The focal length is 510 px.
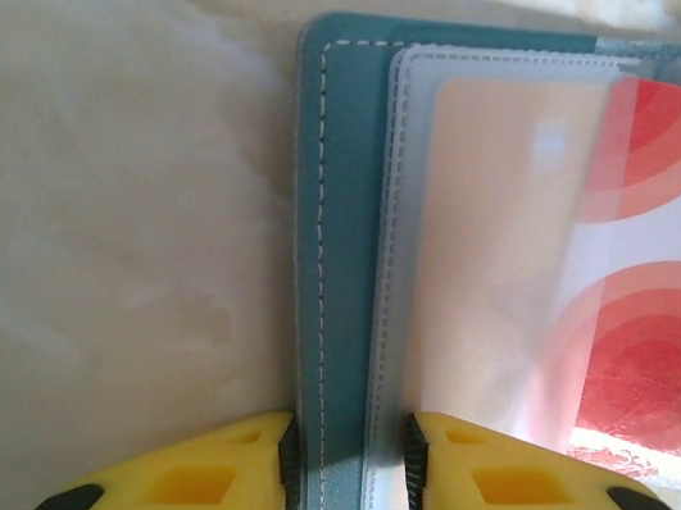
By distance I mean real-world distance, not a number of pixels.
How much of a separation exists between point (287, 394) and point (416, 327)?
0.03m

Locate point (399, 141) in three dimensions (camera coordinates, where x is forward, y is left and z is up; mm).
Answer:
(73, -9, 16)

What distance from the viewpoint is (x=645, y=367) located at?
11.0 centimetres

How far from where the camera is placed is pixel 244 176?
74 mm

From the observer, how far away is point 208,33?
66 mm

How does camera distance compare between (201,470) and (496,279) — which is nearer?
(201,470)

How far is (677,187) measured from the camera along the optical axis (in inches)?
3.70

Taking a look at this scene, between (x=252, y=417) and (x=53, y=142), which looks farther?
(x=252, y=417)

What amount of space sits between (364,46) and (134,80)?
0.03 metres

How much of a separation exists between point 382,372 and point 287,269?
0.02 metres

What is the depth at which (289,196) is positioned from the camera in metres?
0.08

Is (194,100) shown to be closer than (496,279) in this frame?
Yes

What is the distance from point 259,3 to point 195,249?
3.5 centimetres

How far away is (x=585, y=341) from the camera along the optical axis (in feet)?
0.35

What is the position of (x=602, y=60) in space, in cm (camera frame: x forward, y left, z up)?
(8.6, -4.6, 3.4)

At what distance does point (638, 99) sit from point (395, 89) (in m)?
0.05

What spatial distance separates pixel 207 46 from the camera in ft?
0.22

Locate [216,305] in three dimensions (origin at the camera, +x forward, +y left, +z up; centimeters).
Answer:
(7.9, 1.9, -0.8)

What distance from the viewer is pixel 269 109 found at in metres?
0.07

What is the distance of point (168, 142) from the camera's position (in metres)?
0.07
